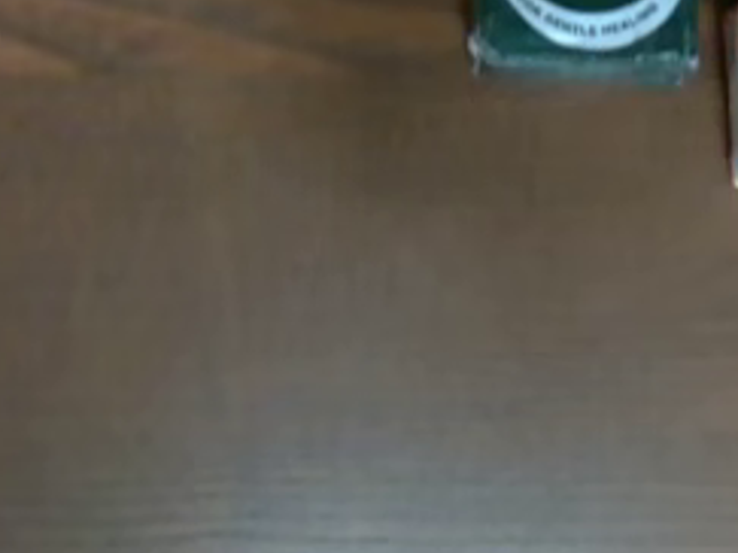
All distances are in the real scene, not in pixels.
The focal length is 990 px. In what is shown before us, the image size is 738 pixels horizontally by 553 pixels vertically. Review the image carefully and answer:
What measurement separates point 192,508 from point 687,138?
182mm

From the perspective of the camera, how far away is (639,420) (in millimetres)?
287

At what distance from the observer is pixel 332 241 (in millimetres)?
297

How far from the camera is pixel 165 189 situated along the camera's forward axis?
30.2 centimetres

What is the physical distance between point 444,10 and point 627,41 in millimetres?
57

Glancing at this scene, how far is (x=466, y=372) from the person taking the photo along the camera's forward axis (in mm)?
293

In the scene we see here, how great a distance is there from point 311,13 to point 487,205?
0.075 metres

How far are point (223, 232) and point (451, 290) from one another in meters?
0.067

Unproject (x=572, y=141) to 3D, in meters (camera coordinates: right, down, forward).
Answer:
(0.061, -0.040, 0.291)

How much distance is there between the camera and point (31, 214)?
0.306 metres

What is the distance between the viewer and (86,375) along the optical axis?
0.996 ft

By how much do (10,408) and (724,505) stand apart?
0.209 metres

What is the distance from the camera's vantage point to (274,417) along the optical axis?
298mm

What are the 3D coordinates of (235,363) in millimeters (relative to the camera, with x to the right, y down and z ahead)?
(-37, 25, 300)

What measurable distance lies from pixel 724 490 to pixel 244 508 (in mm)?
143

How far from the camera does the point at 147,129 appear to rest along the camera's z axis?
303 mm

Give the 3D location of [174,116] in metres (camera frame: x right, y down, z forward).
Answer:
(-0.053, -0.045, 0.302)

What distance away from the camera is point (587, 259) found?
29.0cm
